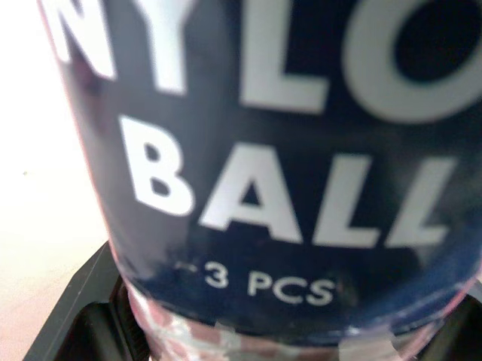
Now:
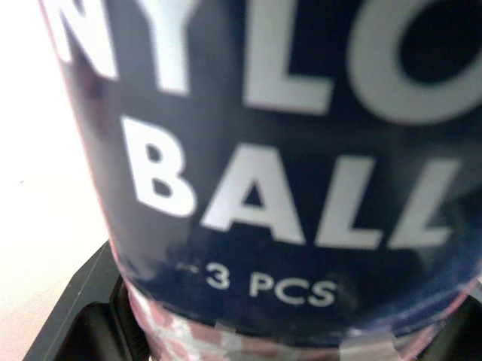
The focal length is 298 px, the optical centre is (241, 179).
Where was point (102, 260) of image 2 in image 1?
on the gripper
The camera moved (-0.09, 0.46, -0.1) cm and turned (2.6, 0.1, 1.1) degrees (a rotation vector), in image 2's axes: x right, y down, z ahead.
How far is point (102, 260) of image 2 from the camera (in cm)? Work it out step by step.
In image 1: it moves with the camera, so can't triangulate
Depth by eye ≈ 6.6 cm
